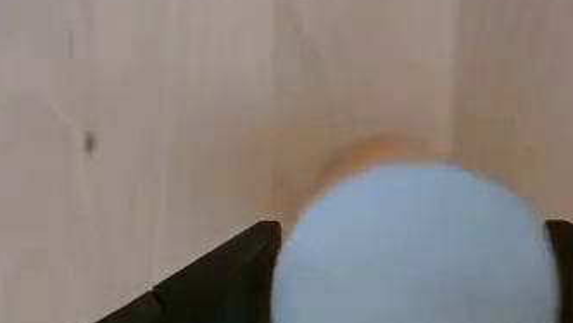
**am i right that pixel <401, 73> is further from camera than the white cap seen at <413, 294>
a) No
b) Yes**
b)

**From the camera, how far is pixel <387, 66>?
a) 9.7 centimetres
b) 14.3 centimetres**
b)

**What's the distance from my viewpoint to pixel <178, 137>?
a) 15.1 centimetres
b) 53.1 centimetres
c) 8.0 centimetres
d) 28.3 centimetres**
a)

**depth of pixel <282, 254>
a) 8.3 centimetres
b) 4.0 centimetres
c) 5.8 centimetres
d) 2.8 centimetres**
a)

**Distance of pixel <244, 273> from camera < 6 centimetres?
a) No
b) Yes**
a)

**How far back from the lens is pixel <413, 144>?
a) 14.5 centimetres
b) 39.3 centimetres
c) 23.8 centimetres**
a)

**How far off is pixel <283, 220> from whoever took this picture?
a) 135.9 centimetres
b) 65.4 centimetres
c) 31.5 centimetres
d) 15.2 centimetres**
d)

